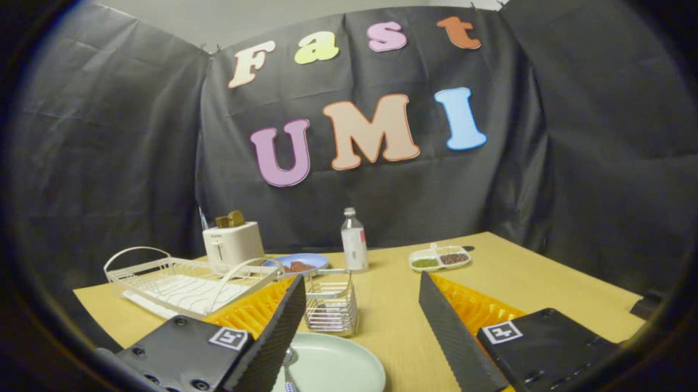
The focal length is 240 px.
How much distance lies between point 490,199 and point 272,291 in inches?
34.89

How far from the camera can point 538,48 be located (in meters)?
0.58

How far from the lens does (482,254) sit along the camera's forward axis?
53.6 cm

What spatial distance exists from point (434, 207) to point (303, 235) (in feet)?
1.91

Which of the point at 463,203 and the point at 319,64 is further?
the point at 319,64

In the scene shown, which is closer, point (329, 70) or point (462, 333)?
point (462, 333)

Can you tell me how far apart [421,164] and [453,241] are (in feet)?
1.21

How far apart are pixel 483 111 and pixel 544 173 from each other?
0.39m

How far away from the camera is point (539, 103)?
688mm

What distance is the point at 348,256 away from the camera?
0.60m

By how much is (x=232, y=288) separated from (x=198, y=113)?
1.09 m

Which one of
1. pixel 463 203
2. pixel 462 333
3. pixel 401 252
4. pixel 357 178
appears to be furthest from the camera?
pixel 357 178

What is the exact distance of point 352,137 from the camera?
0.95 m

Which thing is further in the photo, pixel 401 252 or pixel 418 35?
pixel 418 35

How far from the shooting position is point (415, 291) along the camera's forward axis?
1.389ft

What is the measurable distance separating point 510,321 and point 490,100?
1.03 meters

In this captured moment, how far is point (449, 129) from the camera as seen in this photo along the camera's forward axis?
84.8 cm

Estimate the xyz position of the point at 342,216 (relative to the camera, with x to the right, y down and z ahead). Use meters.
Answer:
(-0.029, 0.099, 0.985)

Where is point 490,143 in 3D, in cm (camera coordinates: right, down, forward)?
(54.8, -23.0, 78.4)

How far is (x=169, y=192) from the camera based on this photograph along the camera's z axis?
87.7 centimetres

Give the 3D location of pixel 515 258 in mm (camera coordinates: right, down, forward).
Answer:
(390, 178, 445)

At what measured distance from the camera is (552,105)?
63.7 cm

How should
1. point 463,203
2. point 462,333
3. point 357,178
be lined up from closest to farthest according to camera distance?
point 462,333 < point 463,203 < point 357,178
